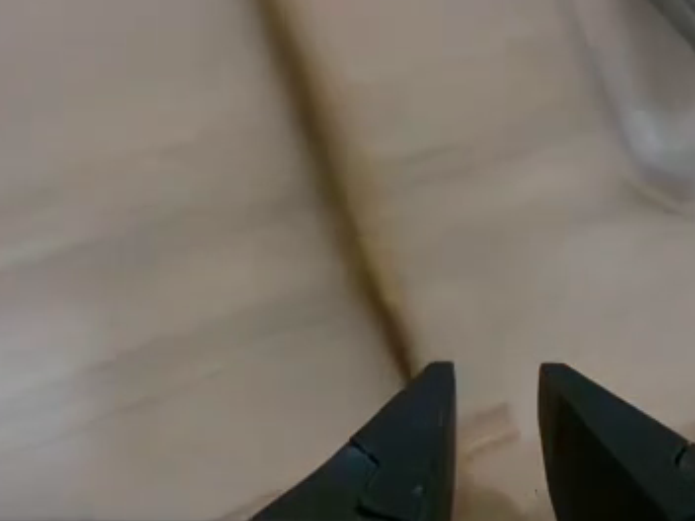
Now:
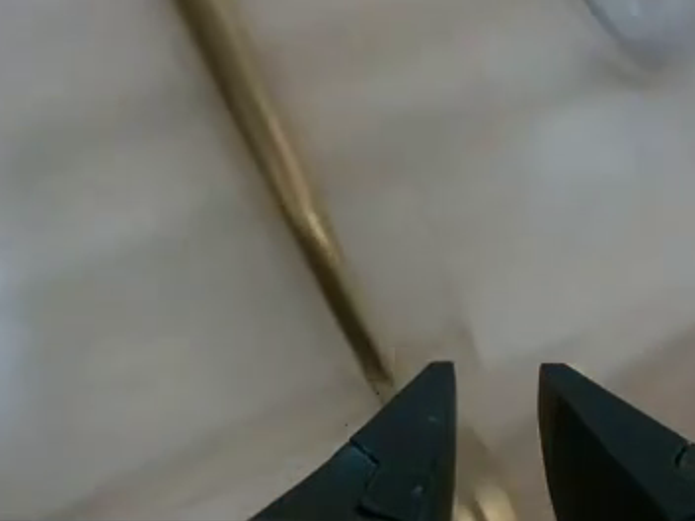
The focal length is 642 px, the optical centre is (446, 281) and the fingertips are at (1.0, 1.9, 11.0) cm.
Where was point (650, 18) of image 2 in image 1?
[671, 149]
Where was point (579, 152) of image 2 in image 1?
[610, 262]
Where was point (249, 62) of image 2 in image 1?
[355, 167]
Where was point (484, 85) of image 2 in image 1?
[536, 202]
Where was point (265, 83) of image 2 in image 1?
[363, 189]
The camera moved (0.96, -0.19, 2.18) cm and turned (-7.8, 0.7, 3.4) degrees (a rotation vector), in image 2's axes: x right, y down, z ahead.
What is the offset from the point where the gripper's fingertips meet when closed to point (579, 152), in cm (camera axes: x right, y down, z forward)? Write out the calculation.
Match in image 1: (610, 262)
Lens distortion: small
Without the rotation = (610, 262) rotated by (7.8, -0.7, -3.4) degrees = (600, 164)
Disparity in x = 600 - 579 = 21 px
Pixels from centre = 600 - 446 = 154 px
Depth = (focal length × move right - pixels from centre × move ahead) / disparity = (642 × 0.96 - 154 × 2.18) / 21 = (616.32 - 335.72) / 21 = 280.6 / 21 = 13.4 cm
Right of the camera = (x - centre x) × depth / focal length = (579 - 446) × 13.4 / 642 = 2.8 cm
Down from the camera = (y - centre y) × depth / focal length = (152 - 281) × 13.4 / 642 = -2.7 cm
From the fingertips = (right, down, depth) - fingertips = (2.8, -2.7, 13.4) - (1.0, 1.9, 11.0) = (1.8, -4.6, 2.4) cm
Would closing now pinch that exact spot? no
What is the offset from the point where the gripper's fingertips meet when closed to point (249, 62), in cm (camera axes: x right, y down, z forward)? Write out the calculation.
Match in image 1: (355, 167)
Lens distortion: small
Without the rotation = (355, 167) rotated by (7.8, -0.7, -3.4) degrees = (334, 80)
Disparity in x = 334 - 249 = 85 px
Pixels from centre = 334 - 446 = -112 px
Depth = (focal length × move right - pixels from centre × move ahead) / disparity = (642 × 0.96 - (-112) × 2.18) / 85 = (616.32 - (-244.16)) / 85 = 860.48 / 85 = 10.1 cm
Right of the camera = (x - centre x) × depth / focal length = (249 - 446) × 10.1 / 642 = -3.1 cm
Down from the camera = (y - centre y) × depth / focal length = (62 - 281) × 10.1 / 642 = -3.4 cm
From the fingertips = (right, down, depth) - fingertips = (-3.1, -3.4, 10.1) - (1.0, 1.9, 11.0) = (-4.1, -5.3, -0.9) cm
Would closing now pinch that exact spot? no
